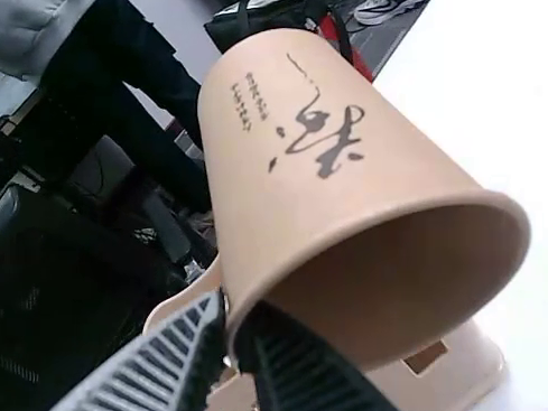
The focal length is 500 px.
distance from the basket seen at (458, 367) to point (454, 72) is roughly three hundred five millimetres
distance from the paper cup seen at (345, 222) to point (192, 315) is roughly forty-one millimetres
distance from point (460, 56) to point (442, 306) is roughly four hundred twenty-one millimetres
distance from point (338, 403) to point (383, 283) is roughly seventy-nine millimetres
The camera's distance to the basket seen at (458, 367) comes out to three hundred seventeen millimetres.
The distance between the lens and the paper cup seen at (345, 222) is one hundred millimetres.
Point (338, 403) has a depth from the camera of ninety-three millimetres.
